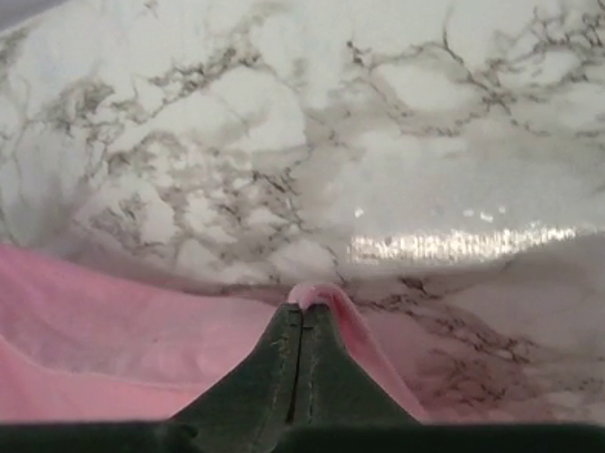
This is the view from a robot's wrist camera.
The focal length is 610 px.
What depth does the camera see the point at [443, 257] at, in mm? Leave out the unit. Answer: 275
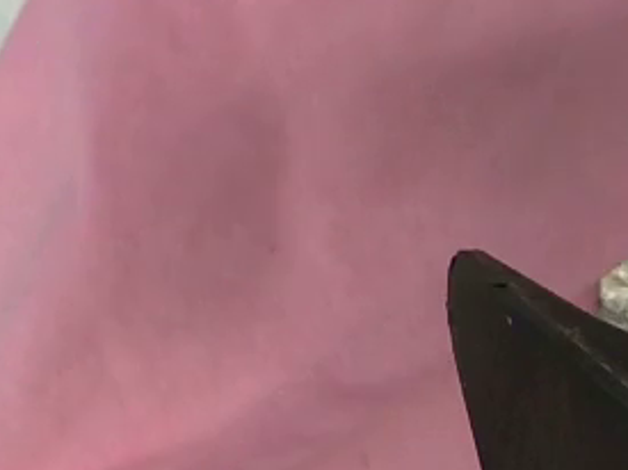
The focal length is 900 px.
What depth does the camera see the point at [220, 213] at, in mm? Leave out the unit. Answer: 260
